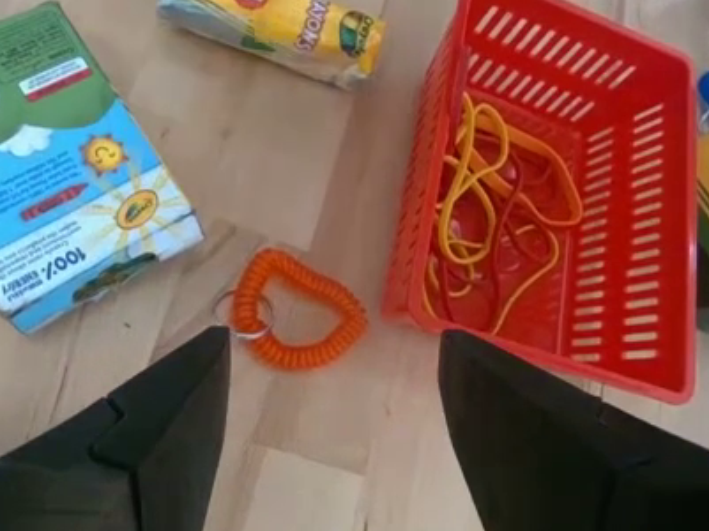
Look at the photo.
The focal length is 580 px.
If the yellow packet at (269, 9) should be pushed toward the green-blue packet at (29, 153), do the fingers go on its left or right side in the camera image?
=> right
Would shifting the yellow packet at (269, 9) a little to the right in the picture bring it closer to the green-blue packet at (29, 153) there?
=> no
